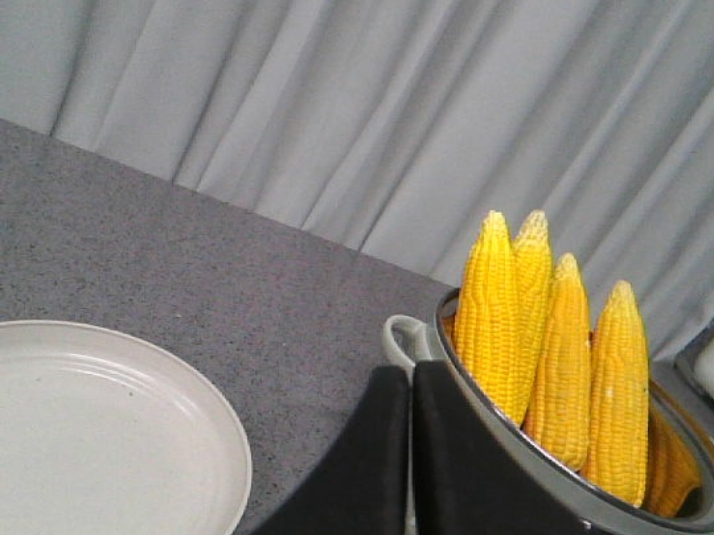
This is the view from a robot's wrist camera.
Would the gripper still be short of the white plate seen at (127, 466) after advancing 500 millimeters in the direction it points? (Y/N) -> N
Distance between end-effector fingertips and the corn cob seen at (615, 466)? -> ~0.417 meters
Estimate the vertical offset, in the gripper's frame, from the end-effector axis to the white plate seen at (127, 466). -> 0.186 meters down
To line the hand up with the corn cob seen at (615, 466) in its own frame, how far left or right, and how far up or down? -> 0.157 meters right / 0.258 meters down
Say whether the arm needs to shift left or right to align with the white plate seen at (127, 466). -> Left
